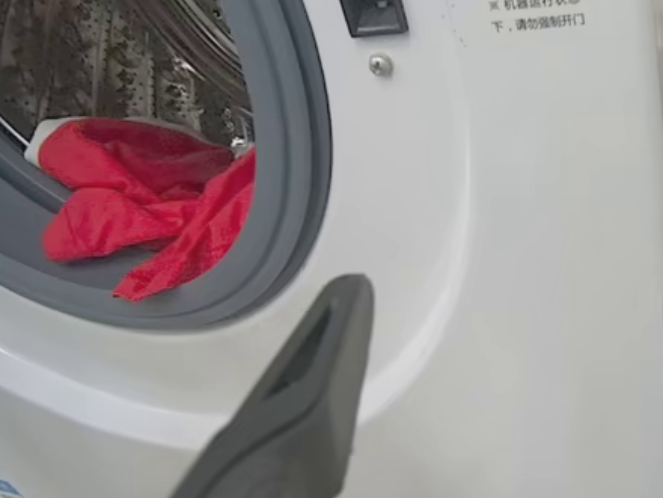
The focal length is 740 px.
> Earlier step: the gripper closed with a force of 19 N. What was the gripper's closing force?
19 N
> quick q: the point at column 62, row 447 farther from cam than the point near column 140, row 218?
yes
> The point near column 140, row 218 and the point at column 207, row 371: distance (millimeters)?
93mm
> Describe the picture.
A dark grey gripper finger is in front of an open white front-loading washing machine with red cloth at the drum's opening.
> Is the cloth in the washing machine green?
No, the cloth in the washing machine is red.
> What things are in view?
Washing machine, red cloth, gripper finger, screw, printed text
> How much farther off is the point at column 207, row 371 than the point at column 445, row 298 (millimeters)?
My estimate is 140mm.
